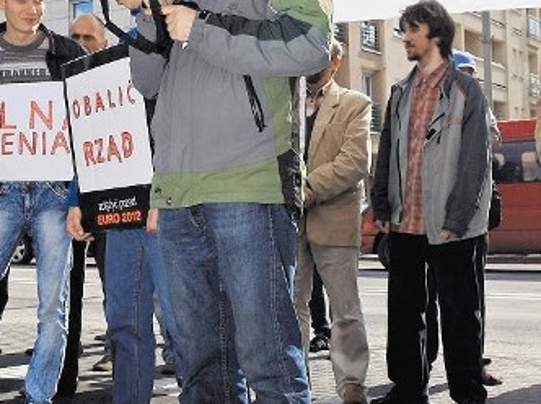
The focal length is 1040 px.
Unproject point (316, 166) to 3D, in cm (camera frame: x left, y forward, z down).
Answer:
(-26, 597, -20)

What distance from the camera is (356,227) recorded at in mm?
5820

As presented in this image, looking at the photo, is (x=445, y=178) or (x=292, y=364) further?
(x=445, y=178)

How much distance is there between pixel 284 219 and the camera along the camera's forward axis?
10.5 feet

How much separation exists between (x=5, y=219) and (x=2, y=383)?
1.94 meters

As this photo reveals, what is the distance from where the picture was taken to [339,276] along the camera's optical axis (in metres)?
5.75

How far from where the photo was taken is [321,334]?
833 centimetres

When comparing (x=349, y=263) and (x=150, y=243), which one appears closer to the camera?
(x=150, y=243)

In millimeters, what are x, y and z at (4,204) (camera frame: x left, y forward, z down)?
(1315, 5091, 12)

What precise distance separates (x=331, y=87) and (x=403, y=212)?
94 centimetres

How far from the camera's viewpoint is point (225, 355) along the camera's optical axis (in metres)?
3.37

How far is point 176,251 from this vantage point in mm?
3316

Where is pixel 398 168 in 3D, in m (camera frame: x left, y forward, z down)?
(-0.70, 5.79, -0.18)

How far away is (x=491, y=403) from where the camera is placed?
229 inches

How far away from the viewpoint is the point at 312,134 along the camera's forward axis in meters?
6.11

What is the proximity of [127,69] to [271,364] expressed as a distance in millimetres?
1947

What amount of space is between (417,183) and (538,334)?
14.1 feet

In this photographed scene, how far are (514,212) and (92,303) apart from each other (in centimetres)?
939

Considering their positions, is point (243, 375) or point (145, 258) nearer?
point (243, 375)

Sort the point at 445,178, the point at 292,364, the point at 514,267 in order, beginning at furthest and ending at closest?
the point at 514,267
the point at 445,178
the point at 292,364

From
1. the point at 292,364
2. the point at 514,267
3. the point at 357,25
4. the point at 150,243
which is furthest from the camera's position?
the point at 357,25

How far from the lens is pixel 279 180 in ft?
10.3

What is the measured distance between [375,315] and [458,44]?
35446mm
